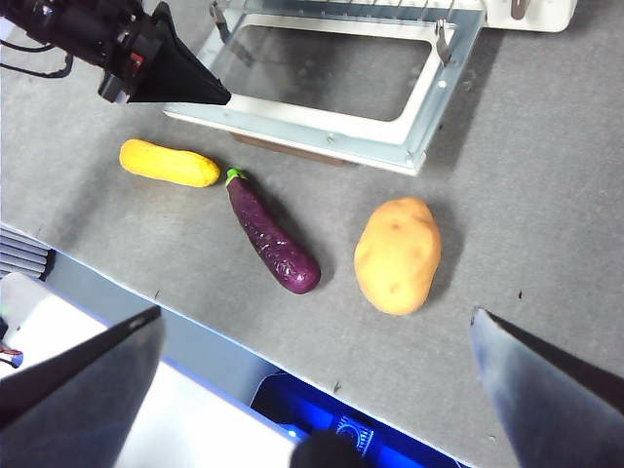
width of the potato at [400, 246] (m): 0.060
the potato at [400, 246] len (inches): 3.5
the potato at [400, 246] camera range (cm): 32.1
